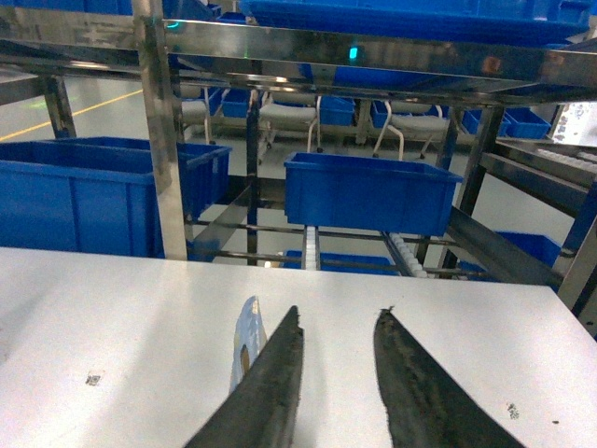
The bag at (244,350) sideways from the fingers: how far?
58 millimeters left
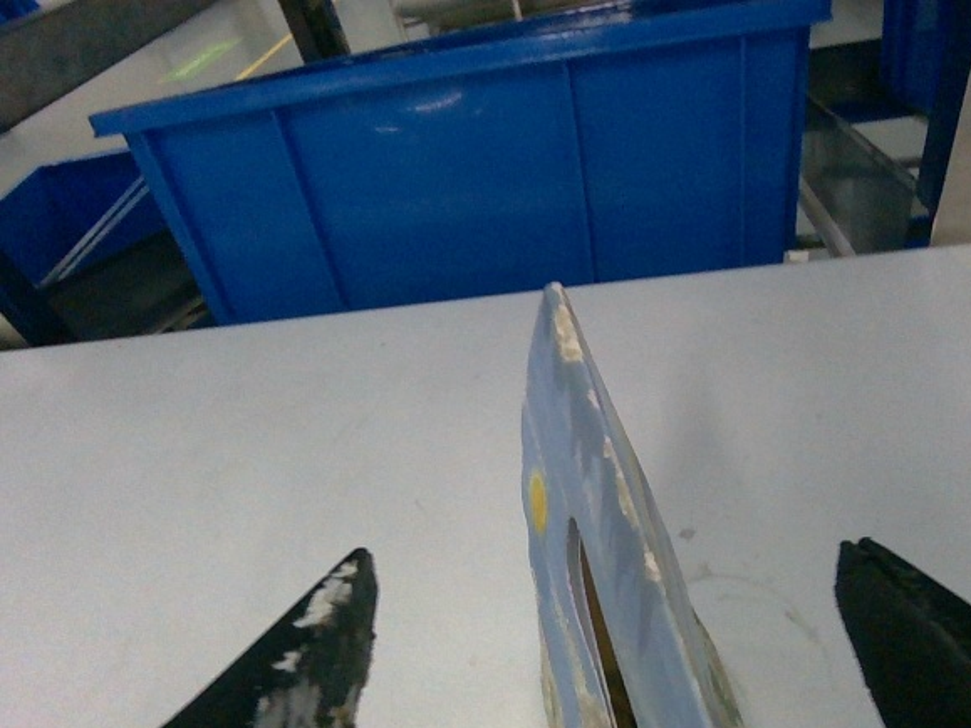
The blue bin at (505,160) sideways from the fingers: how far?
35 millimeters left
